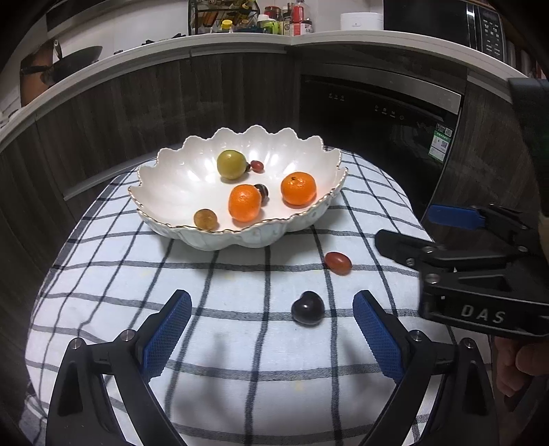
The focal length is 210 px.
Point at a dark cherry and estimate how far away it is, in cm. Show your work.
Position in the image: (308, 308)
Endpoints: (297, 323), (321, 297)
Apparent span = √((321 − 297)² + (323 − 297)²) = 35 px
True span ≈ 2.8 cm
Distance = focal length × true span / apparent span = 210 × 2.8 / 35 = 16.8 cm
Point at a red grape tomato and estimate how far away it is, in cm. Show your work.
Position in the image: (338, 262)
Endpoints: (333, 272), (342, 253)
Apparent span = √((342 − 333)² + (272 − 253)²) = 21 px
True span ≈ 2.1 cm
Distance = focal length × true span / apparent span = 210 × 2.1 / 21 = 21.0 cm
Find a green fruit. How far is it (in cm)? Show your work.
Position in the image: (232, 164)
Endpoints: (217, 171), (245, 157)
Apparent span = √((245 − 217)² + (171 − 157)²) = 31 px
True span ≈ 4.7 cm
Distance = focal length × true span / apparent span = 210 × 4.7 / 31 = 31.8 cm
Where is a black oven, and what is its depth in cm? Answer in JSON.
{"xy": [377, 113], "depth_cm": 45.1}
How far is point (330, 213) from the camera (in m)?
0.273
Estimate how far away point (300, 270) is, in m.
0.209
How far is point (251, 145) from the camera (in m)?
0.360
